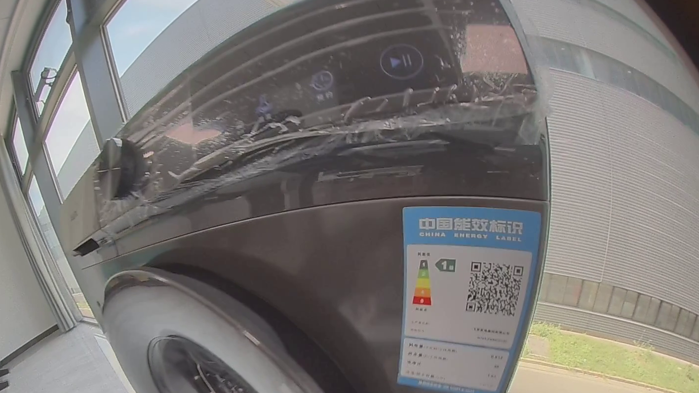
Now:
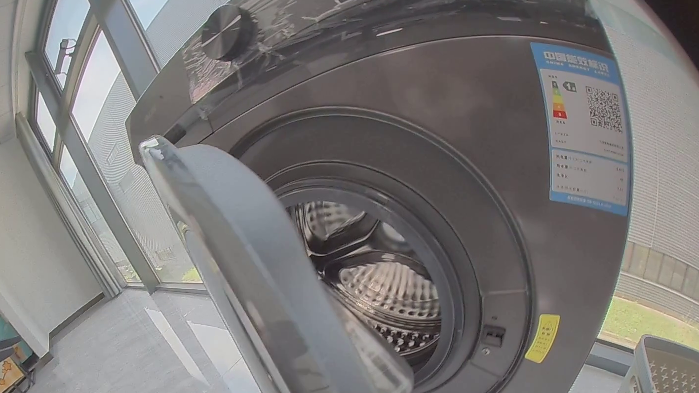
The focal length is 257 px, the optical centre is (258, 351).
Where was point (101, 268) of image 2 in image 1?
[57, 299]
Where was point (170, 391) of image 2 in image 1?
out of view
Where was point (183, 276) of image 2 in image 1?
hidden
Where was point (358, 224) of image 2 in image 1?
hidden
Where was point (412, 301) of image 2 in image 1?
hidden
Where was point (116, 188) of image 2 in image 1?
hidden
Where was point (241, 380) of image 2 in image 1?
out of view
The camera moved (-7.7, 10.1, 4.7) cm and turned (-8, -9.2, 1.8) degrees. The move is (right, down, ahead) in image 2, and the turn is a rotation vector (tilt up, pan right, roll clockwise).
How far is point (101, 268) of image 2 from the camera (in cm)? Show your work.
Match in image 1: (57, 299)
Lens distortion: too large to triangulate
Depth ≈ 295.5 cm
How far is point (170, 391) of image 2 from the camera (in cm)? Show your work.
Match in image 1: out of view, so can't triangulate
Depth ≈ 113.0 cm
